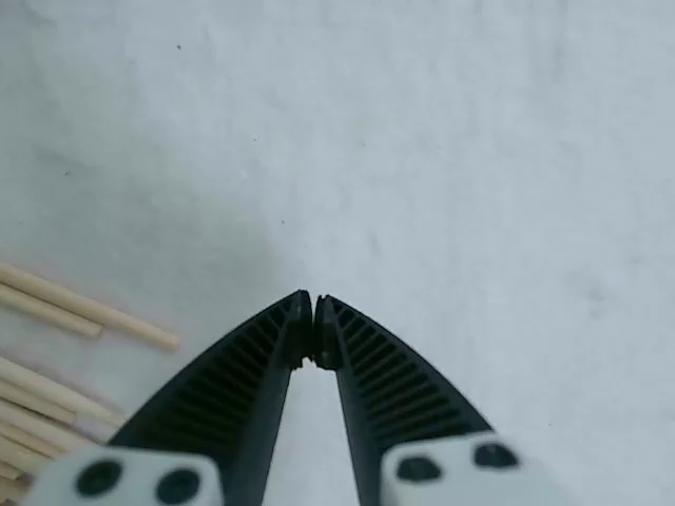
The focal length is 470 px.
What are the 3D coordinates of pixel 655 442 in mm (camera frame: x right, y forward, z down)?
(107, 165, 66)

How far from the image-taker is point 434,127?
6.03 inches

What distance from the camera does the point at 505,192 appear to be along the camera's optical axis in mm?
157

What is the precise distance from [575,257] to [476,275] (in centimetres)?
3.4

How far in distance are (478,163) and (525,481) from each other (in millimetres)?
104

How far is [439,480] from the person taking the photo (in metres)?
0.07

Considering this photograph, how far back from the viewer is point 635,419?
165mm

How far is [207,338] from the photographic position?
6.06 inches

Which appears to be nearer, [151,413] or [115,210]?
[151,413]

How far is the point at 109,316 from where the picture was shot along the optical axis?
15.0 cm

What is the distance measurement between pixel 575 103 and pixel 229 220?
118mm

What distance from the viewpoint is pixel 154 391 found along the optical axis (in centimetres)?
15.4

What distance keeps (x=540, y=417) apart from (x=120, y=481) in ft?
0.45

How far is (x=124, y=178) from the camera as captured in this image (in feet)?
0.49

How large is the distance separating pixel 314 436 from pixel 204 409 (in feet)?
0.25

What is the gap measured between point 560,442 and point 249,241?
0.412 ft

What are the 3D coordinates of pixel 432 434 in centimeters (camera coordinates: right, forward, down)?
(1.6, 8.8, 3.3)

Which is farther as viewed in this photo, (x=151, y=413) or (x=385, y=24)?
(x=385, y=24)

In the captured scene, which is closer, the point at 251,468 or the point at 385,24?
the point at 251,468

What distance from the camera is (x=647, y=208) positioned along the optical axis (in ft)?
0.53

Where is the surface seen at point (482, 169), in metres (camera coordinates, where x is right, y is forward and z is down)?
(0.044, 0.155, -0.028)
